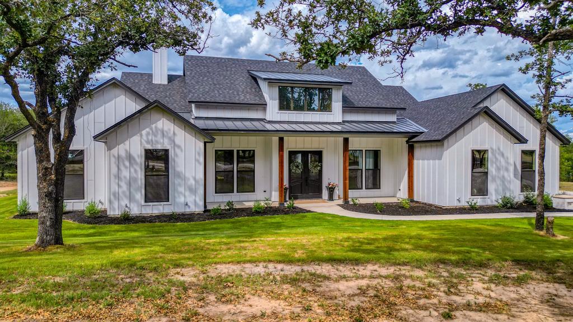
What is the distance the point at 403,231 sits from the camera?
389 inches

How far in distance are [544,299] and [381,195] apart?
12566 millimetres

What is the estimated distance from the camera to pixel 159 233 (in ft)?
32.8

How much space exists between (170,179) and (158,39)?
234 inches

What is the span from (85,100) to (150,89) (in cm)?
418

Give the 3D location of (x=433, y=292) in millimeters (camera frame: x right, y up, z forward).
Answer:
(2213, -1978, 5340)

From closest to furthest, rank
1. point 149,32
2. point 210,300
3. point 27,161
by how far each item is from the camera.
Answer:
1. point 210,300
2. point 149,32
3. point 27,161

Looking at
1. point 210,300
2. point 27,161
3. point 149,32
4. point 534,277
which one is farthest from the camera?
point 27,161

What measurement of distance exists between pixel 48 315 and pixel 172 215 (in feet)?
26.9

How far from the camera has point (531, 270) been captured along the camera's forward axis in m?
6.65

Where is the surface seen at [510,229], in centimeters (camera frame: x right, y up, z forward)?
(667, -204, 1059)

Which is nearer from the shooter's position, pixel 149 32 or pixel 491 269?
pixel 491 269

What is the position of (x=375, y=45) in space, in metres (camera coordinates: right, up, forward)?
(1.60, 2.08, 6.38)

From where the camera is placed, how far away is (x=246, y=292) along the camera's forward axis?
517cm

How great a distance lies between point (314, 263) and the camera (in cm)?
673

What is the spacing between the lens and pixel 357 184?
17.6m

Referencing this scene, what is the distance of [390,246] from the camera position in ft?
26.5

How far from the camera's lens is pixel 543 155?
1010cm

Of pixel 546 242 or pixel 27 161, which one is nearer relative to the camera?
pixel 546 242

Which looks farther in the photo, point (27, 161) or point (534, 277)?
point (27, 161)

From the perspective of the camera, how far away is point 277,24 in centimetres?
695

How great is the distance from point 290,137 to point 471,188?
8.04 meters

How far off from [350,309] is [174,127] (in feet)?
32.7
